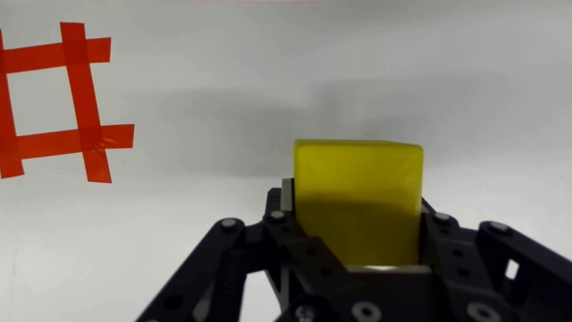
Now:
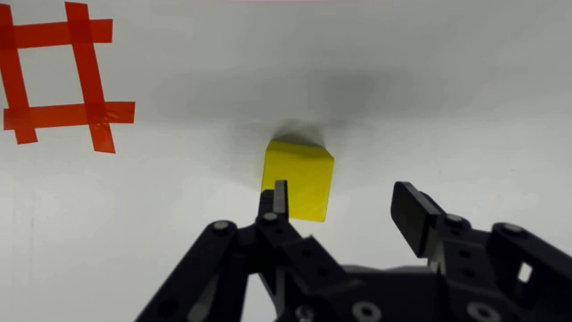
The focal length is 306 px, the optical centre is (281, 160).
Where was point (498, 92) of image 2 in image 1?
[534, 92]
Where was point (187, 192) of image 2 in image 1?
[193, 224]
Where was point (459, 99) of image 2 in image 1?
[492, 102]
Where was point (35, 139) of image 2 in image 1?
[21, 172]
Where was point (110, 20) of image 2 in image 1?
[108, 39]
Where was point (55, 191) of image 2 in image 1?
[41, 230]
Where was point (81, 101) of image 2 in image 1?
[74, 126]
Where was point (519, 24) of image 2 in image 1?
[547, 19]
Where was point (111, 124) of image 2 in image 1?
[107, 150]
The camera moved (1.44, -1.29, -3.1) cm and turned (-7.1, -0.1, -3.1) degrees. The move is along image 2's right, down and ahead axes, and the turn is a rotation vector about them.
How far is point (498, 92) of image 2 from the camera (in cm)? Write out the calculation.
In image 1: (534, 92)
Lens distortion: small
With the camera's turn undone = (534, 92) rotated by (7.1, 0.1, 3.1) degrees = (548, 65)
Disparity in x = 548 − 498 = 50 px
Pixels from centre = 548 − 281 = 267 px
Depth = (focal length × move right − pixels from centre × move ahead) / disparity = (306 × 1.44 − 267 × (-3.1)) / 50 = (440.64 − (-827.7)) / 50 = 1268.34 / 50 = 25.4 cm
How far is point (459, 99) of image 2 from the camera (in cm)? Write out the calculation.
In image 1: (492, 102)
Lens distortion: small
With the camera's turn undone = (492, 102) rotated by (7.1, 0.1, 3.1) degrees = (503, 74)
Disparity in x = 503 − 459 = 44 px
Pixels from centre = 503 − 281 = 222 px
Depth = (focal length × move right − pixels from centre × move ahead) / disparity = (306 × 1.44 − 222 × (-3.1)) / 44 = (440.64 − (-688.2)) / 44 = 1128.84 / 44 = 25.7 cm
